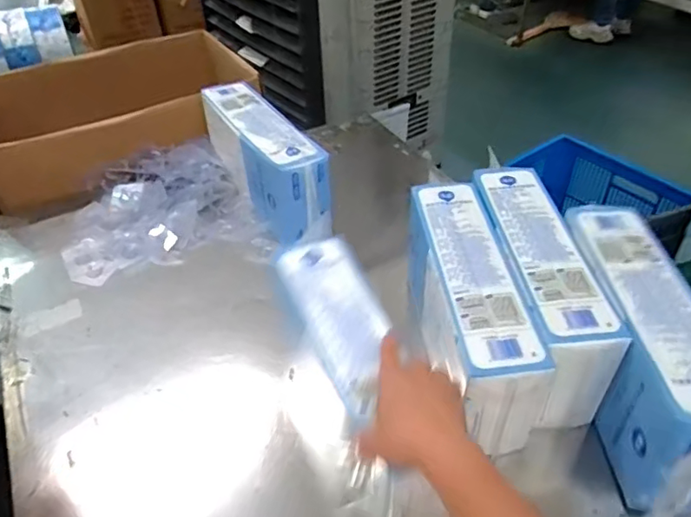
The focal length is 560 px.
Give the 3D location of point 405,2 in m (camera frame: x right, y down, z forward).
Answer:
(0.133, -0.566, 1.238)

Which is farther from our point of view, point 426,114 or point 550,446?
point 426,114

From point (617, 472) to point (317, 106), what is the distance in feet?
3.19

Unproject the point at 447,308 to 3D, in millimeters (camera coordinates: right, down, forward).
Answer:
(110, 54, 606)

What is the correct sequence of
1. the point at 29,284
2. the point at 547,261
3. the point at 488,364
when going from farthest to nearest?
1. the point at 29,284
2. the point at 547,261
3. the point at 488,364

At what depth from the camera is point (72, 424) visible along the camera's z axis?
0.68m

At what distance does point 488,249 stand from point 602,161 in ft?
3.67

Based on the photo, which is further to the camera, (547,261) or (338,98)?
(338,98)

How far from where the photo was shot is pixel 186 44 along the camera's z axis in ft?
4.18

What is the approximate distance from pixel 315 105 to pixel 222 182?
1.323ft

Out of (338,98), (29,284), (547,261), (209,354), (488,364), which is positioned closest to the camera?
(488,364)

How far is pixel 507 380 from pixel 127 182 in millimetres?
760

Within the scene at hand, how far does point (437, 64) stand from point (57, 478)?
3.870 ft

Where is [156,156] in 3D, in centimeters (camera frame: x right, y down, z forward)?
(-34.2, -18.5, 101.8)

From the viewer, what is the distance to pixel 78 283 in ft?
2.82

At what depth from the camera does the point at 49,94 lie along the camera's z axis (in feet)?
4.04

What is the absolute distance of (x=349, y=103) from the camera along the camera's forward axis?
1.30 metres

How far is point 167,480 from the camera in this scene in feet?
2.13

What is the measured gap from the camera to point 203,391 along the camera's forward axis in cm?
73.1

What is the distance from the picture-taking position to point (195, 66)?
1297 mm

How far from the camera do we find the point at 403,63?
1336 millimetres

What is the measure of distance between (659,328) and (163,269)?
696 millimetres

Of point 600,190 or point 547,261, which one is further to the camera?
point 600,190
